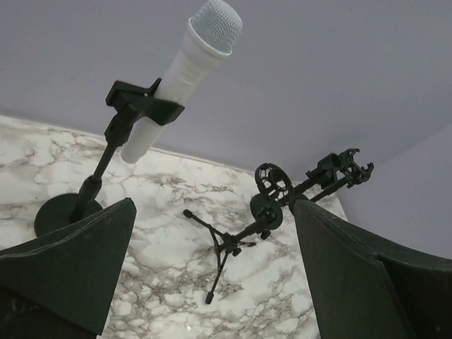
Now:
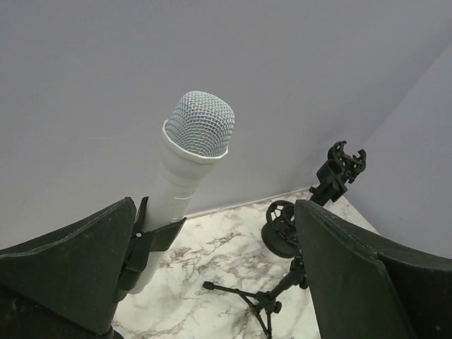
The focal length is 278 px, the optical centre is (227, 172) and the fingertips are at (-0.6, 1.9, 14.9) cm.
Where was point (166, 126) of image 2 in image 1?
[191, 17]
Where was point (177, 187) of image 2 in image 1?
[184, 68]
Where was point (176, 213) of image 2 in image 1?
[177, 94]
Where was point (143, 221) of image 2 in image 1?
[152, 92]
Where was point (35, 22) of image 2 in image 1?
out of view
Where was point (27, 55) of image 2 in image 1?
out of view
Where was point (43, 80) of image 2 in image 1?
out of view
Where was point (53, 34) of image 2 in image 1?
out of view
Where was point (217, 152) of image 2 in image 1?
[221, 48]
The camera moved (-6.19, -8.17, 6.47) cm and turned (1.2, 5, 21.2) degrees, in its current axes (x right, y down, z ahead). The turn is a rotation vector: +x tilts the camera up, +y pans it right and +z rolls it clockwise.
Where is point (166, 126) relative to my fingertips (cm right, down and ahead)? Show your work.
Same point in image 1: (191, 17)
Lens distortion: small
Without the rotation = (191, 17) rotated by (-1.2, -5, -21.2) degrees = (113, 49)
Disparity in y = 49 - 126 = -77 px
Pixels from centre = 49 - 172 = -123 px
Depth = (focal length * move down - pixels from centre * move ahead) / disparity = (278 * (-8.17) - (-123) * 6.47) / (-77) = (-2271.26 - (-795.81)) / (-77) = -1475.45 / (-77) = 19.2 cm
Right of the camera = (x - centre x) * depth / focal length = (166 - 227) * 19.2 / 278 = -4.2 cm
Down from the camera = (y - centre y) * depth / focal length = (126 - 172) * 19.2 / 278 = -3.2 cm
Offset = (right, down, depth) - fingertips = (-4.2, -3.2, 19.2) - (-0.6, 1.9, 14.9) = (-3.6, -5.1, 4.3) cm
Is that point where the fingertips would close? no
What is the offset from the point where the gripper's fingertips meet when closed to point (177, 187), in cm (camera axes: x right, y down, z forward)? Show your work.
Same point in image 1: (184, 68)
Lens distortion: small
Without the rotation = (184, 68) rotated by (-1.2, -5, -21.2) degrees = (125, 99)
Disparity in y = 99 - 187 = -88 px
Pixels from centre = 99 - 172 = -73 px
Depth = (focal length * move down - pixels from centre * move ahead) / disparity = (278 * (-8.17) - (-73) * 6.47) / (-88) = (-2271.26 - (-472.31)) / (-88) = -1798.95 / (-88) = 20.4 cm
Right of the camera = (x - centre x) * depth / focal length = (177 - 227) * 20.4 / 278 = -3.7 cm
Down from the camera = (y - centre y) * depth / focal length = (187 - 172) * 20.4 / 278 = 1.1 cm
Offset = (right, down, depth) - fingertips = (-3.7, 1.1, 20.4) - (-0.6, 1.9, 14.9) = (-3.1, -0.8, 5.5) cm
Is that point where the fingertips would close? no
